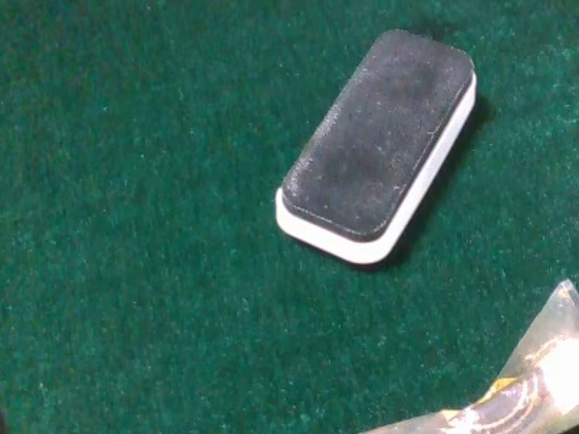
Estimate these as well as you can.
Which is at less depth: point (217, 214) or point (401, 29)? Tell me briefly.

Looks like point (217, 214).

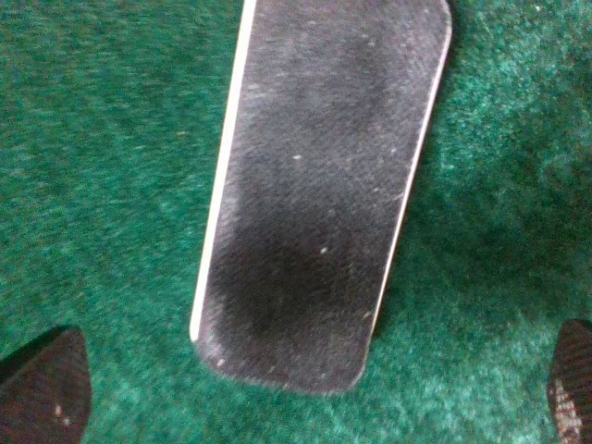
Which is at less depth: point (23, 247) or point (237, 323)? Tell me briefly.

Looks like point (237, 323).

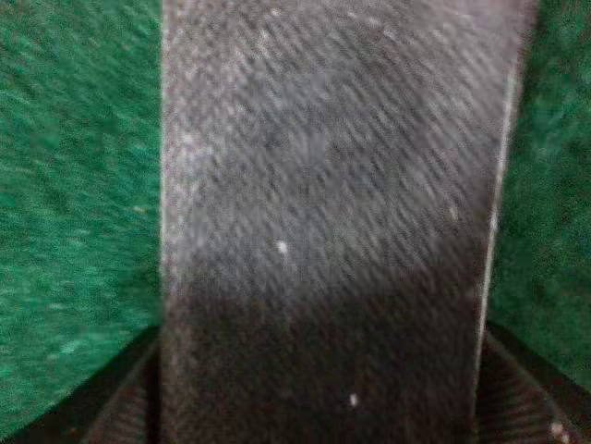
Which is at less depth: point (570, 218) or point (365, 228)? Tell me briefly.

Looks like point (365, 228).

